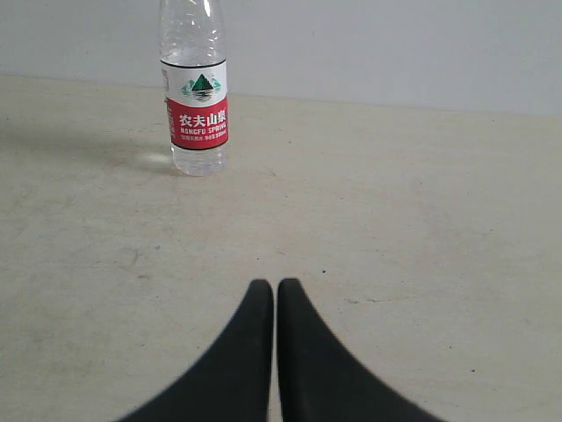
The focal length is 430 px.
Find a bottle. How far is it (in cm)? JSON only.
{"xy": [191, 37], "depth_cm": 40.2}
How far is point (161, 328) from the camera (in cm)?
31.6
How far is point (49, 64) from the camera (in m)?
0.684
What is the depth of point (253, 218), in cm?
42.4
